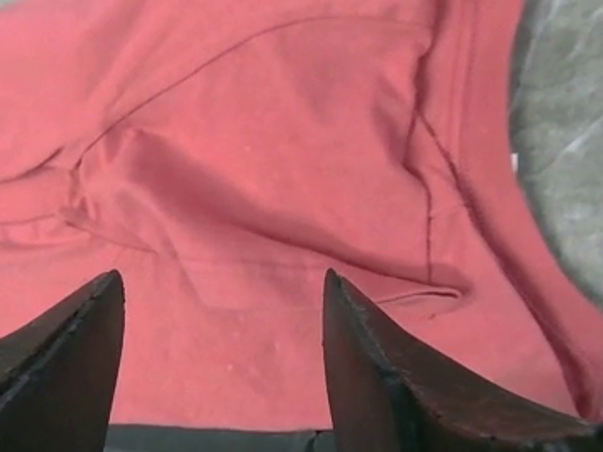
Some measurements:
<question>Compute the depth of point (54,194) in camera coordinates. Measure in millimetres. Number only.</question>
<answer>375</answer>
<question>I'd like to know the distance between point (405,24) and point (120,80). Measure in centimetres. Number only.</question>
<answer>15.1</answer>
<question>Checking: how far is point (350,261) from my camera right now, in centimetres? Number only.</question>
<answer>31.8</answer>
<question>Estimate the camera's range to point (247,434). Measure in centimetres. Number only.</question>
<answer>35.7</answer>
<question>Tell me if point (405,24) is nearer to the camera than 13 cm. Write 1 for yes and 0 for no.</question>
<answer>0</answer>
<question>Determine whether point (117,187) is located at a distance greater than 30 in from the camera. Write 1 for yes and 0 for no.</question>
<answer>0</answer>
